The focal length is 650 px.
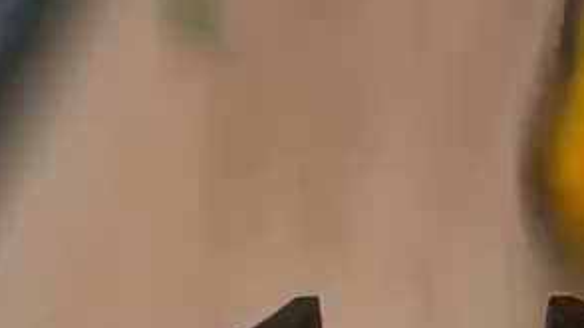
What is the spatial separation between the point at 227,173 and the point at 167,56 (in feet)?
0.249

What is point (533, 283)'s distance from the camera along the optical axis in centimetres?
26.6

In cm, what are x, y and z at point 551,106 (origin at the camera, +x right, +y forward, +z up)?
(12.0, 28.9, 2.7)

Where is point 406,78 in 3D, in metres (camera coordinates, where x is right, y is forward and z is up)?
(0.056, 0.314, 0.041)

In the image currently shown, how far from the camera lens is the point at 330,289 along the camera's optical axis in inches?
11.43

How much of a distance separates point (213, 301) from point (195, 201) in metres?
0.050

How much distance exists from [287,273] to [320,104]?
0.278 feet

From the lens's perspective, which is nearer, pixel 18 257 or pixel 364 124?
pixel 364 124

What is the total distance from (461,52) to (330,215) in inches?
4.00

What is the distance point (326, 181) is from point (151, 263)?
3.68 inches

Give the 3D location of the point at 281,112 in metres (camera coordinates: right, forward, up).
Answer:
(-0.004, 0.326, 0.025)

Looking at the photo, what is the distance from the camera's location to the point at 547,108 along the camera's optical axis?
0.949ft

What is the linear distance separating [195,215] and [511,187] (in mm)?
151

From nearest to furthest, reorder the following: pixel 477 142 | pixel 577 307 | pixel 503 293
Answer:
pixel 577 307 → pixel 503 293 → pixel 477 142

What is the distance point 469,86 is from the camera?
30.4cm

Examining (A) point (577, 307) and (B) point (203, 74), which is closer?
(A) point (577, 307)

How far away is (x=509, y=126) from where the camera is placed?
292mm

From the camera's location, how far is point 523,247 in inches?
10.71

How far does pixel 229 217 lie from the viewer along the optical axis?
12.43 inches

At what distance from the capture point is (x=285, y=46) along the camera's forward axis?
33.8cm

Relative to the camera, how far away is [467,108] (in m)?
0.300

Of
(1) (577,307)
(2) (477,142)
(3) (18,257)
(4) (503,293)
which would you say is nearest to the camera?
(1) (577,307)
